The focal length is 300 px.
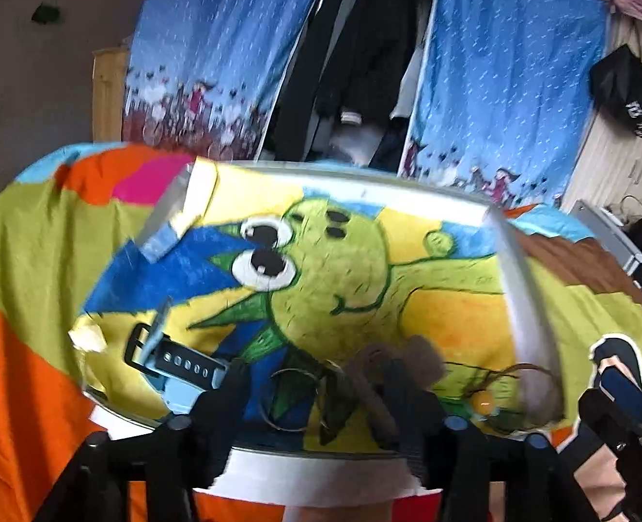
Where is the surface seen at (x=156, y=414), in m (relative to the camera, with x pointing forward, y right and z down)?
(0.151, -0.107, 0.096)

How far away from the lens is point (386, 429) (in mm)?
147

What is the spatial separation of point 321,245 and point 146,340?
0.572ft

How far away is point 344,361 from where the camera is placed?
0.20m

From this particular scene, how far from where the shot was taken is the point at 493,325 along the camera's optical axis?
0.747ft

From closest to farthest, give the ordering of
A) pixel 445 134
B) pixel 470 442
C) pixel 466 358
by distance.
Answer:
1. pixel 470 442
2. pixel 466 358
3. pixel 445 134

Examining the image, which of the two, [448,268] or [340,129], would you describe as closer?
[448,268]

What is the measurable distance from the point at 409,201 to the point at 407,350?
185mm

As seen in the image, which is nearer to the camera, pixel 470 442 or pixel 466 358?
pixel 470 442

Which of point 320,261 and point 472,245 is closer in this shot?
point 320,261

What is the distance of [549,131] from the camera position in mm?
696

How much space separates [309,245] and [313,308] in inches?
2.53

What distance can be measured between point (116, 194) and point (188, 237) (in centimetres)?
15.1

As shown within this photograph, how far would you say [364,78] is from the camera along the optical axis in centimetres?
79.8

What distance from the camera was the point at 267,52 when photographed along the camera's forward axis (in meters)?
0.71

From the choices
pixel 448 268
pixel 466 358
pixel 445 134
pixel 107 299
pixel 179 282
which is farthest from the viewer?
pixel 445 134

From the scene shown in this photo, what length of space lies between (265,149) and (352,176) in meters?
0.73

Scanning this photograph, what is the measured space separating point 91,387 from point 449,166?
3.321 feet

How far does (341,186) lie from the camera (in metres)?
0.30

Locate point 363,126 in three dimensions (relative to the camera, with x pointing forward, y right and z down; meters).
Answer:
(0.986, 0.153, -0.486)

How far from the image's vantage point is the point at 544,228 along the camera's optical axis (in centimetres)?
46.7

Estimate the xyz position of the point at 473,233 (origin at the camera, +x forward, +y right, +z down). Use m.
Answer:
(0.297, 0.167, -0.033)

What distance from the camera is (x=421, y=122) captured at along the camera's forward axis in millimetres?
798
